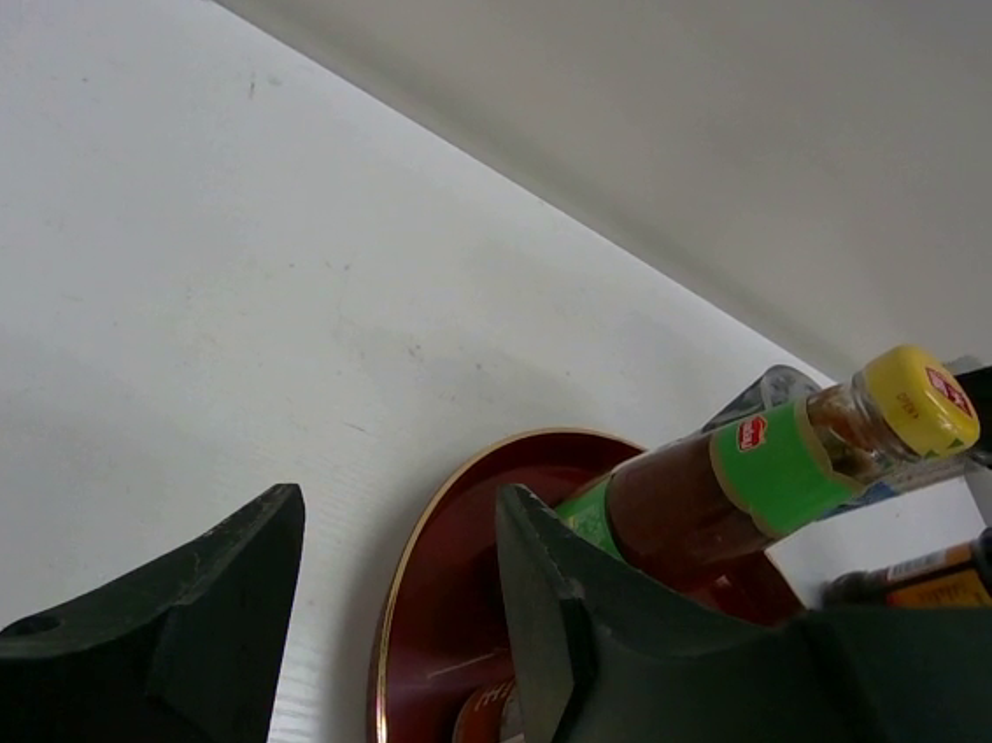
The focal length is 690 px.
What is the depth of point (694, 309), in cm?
57.3
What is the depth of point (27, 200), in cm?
29.2
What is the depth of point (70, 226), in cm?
29.6
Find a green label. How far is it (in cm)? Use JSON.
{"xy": [772, 465], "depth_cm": 21.0}
